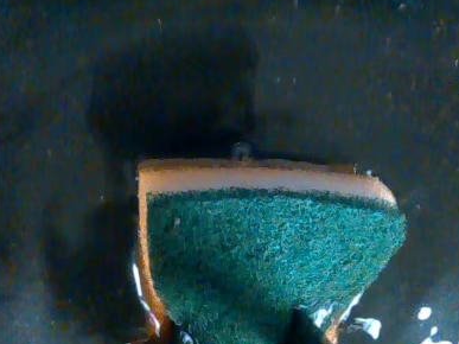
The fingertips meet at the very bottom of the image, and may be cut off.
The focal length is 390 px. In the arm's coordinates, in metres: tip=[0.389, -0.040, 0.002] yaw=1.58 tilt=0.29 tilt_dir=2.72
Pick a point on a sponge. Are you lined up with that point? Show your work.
Sponge: at (263, 248)
Spot straight below the gripper: (237, 331)
Gap right in the picture ≈ 0.004 m
Gap up in the picture ≈ 0.026 m
Picture right, in the arm's axes = (cos(yaw), sin(yaw)) = (cos(1.58), sin(1.58)) = (-0.009, 1.000)
Picture up, in the arm's axes = (-sin(yaw), cos(yaw)) = (-1.000, -0.009)
Move = gap right · picture right + gap up · picture up = 0.004 · (-0.009, 1.000) + 0.026 · (-1.000, -0.009) = (-0.026, 0.004) m
New position = tip + move = (0.389, -0.040) + (-0.026, 0.004) = (0.363, -0.036) m
Distance to move = √((-0.026)² + 0.004²) = 0.026 m
Lined up (within 0.02 m)? 0.026 ≥ 0.02, so no
